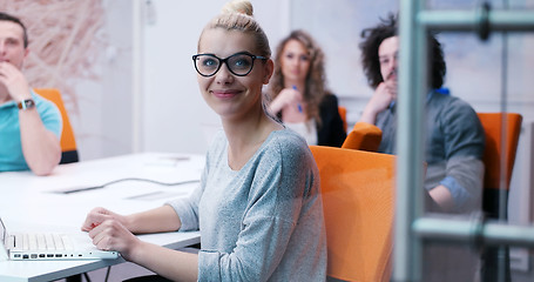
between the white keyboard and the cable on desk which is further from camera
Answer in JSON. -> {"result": "cable on desk"}
